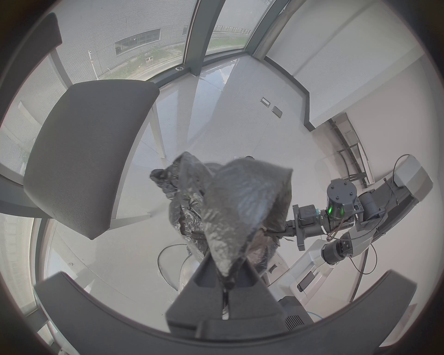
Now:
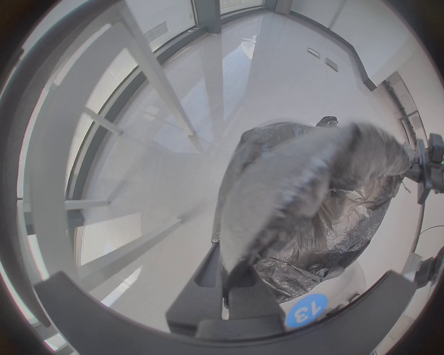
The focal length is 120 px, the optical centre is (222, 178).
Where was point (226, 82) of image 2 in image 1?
[191, 123]
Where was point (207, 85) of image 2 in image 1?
[178, 123]
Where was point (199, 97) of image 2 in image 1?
[171, 131]
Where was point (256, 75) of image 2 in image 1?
[213, 120]
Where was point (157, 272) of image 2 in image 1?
[126, 258]
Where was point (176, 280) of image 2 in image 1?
[141, 264]
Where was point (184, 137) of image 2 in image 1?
[157, 158]
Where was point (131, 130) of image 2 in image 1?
hidden
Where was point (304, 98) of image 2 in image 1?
[242, 140]
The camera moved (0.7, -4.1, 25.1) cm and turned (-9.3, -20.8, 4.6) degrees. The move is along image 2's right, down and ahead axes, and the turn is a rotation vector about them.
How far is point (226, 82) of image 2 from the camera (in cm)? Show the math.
Match in image 1: (191, 123)
Lens distortion: too large to triangulate
Depth ≈ 44.7 cm
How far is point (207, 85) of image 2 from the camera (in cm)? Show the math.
Match in image 1: (178, 123)
Lens distortion: too large to triangulate
Depth ≈ 44.8 cm
